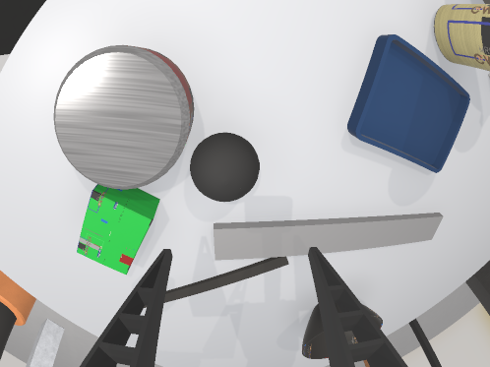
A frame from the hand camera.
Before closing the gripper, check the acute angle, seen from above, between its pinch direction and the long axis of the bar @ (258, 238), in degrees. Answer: 2 deg
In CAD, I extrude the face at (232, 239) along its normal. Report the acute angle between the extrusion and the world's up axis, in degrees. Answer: 0 deg
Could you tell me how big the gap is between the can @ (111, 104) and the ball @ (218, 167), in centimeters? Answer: 0.6 cm
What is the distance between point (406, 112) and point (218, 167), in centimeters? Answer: 15.4 cm
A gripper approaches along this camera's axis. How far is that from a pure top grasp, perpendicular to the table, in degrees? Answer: 28 deg
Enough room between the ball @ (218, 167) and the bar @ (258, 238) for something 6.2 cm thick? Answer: no
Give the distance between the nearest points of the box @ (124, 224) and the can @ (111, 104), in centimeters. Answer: 0.8 cm
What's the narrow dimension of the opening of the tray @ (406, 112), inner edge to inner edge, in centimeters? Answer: 7.6 cm
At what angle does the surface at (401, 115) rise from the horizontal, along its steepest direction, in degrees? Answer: 0 deg
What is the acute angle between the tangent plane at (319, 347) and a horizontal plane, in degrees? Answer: 66 deg
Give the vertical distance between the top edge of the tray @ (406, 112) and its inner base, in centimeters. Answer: 1.0 cm
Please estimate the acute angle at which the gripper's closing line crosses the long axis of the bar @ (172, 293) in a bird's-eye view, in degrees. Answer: 21 deg
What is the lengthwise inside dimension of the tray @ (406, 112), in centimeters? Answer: 10.4 cm
